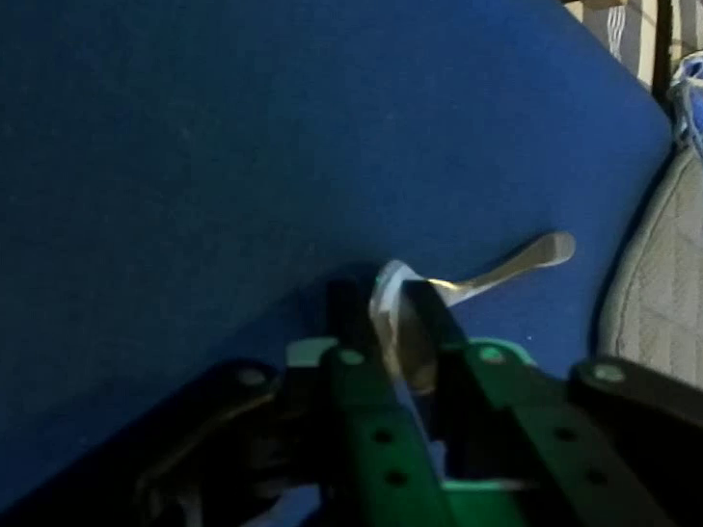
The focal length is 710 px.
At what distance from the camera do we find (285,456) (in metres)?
0.123

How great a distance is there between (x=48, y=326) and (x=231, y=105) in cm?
6.1

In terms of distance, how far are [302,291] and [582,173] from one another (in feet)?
0.656

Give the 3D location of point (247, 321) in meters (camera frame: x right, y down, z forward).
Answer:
(-0.023, 0.013, 0.152)

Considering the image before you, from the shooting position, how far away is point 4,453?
107 mm

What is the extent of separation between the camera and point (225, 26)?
145 millimetres

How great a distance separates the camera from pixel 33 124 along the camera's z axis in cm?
10.9

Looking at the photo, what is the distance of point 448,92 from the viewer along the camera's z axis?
0.743 feet

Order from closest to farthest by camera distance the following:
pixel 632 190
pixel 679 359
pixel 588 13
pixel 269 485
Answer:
pixel 269 485 < pixel 632 190 < pixel 679 359 < pixel 588 13

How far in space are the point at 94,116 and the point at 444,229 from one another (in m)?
0.129

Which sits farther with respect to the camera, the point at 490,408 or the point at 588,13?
the point at 588,13

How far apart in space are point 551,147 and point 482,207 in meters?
0.068

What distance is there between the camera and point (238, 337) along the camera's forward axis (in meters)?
0.150

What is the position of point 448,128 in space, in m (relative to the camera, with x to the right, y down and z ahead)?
(0.030, -0.043, 0.227)

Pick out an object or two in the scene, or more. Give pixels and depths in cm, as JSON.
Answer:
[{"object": "metal spoon", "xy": [516, 265], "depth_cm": 26.4}]

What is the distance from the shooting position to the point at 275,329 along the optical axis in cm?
15.9

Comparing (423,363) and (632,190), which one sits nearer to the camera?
(423,363)

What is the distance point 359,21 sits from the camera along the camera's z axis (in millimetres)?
185
